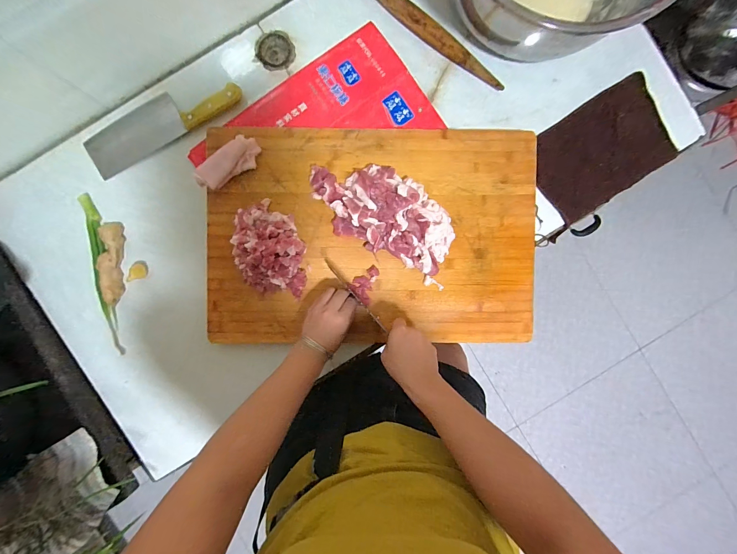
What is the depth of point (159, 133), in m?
0.528
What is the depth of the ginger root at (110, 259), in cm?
53.8
